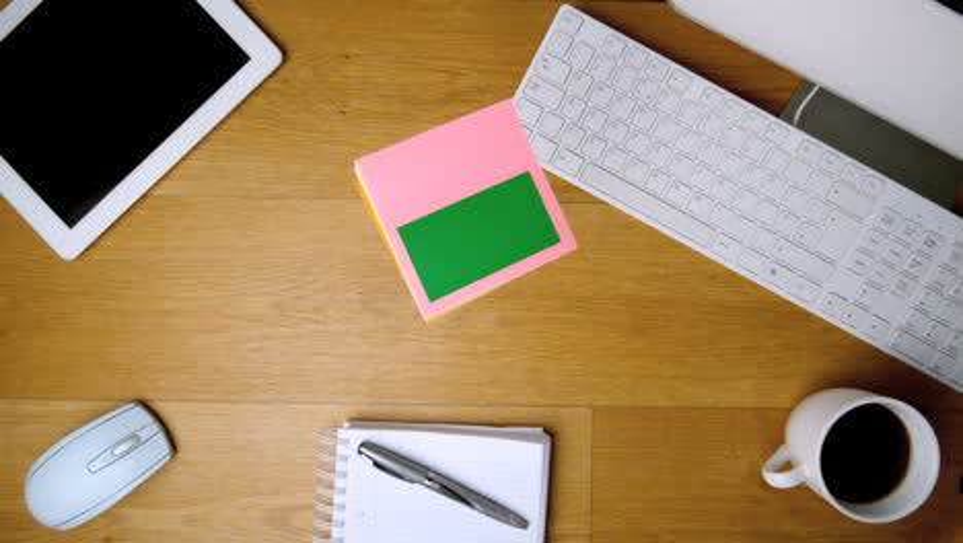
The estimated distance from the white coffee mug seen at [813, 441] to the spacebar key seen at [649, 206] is 189mm.
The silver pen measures 11mm across.
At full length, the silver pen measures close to 126mm.
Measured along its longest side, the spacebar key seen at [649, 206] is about 99mm.
